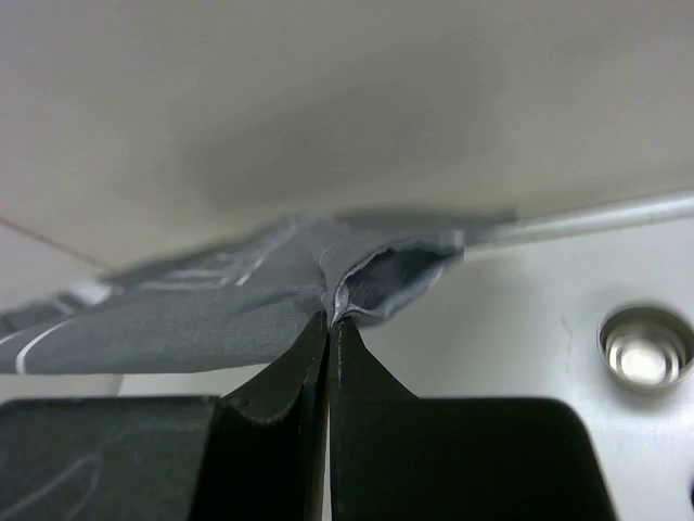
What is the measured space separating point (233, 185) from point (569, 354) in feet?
1.561

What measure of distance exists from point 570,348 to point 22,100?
2.273 feet

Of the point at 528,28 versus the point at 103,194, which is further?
the point at 103,194

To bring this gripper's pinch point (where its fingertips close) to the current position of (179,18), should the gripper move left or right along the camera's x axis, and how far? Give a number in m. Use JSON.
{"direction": "left", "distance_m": 0.148}

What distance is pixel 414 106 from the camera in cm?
44.5

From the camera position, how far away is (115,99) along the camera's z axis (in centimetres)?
47.8

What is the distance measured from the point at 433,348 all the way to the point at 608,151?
0.306m

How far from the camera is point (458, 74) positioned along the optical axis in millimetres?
404

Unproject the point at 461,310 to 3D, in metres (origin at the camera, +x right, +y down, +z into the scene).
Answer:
(0.146, 0.062, 0.559)

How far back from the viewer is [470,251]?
596 mm

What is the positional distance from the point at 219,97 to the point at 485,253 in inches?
15.14

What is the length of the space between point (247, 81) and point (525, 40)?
0.267 m

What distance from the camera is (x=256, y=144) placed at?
0.521 m

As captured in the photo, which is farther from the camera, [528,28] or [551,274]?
[551,274]

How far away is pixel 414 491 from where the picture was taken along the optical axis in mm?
29

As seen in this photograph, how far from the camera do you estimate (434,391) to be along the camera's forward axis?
0.529 metres

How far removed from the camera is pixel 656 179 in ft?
1.635

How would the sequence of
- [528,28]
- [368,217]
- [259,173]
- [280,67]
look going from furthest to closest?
[368,217], [259,173], [280,67], [528,28]

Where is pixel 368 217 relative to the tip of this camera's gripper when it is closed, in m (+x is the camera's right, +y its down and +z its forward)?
(0.033, -0.087, 0.486)

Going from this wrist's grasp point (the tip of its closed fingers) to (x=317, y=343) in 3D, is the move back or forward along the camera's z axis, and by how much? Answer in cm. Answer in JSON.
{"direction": "back", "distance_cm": 3.9}

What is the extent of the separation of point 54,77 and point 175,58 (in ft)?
0.499

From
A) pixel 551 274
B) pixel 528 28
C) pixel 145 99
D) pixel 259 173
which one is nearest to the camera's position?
pixel 528 28

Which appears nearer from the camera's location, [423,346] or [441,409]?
[441,409]

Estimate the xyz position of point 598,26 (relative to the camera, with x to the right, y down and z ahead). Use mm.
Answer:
(206, -196, 350)

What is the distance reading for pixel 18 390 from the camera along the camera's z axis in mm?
751

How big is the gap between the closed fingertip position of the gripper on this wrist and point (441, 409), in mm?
117

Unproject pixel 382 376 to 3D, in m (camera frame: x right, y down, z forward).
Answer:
(0.007, 0.023, 0.089)
